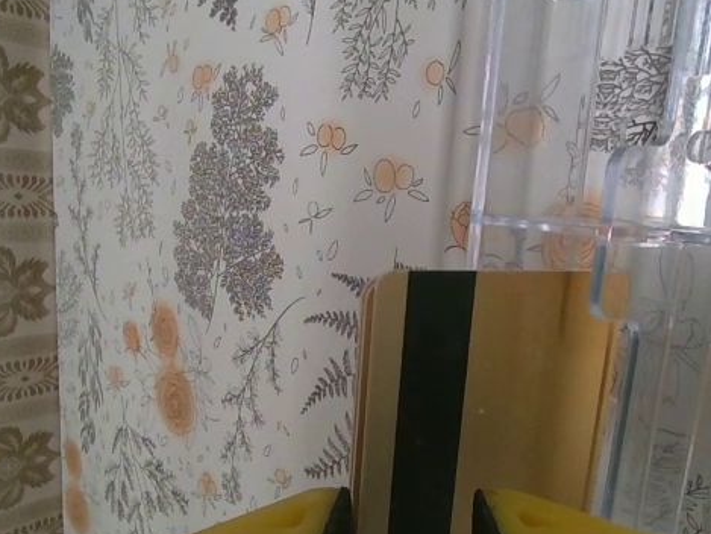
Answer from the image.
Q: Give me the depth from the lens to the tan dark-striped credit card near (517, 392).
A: 3.9 inches
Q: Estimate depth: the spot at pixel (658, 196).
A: 6.6 inches
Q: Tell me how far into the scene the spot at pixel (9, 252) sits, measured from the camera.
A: 18.0 inches
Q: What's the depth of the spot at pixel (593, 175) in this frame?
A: 7.1 inches
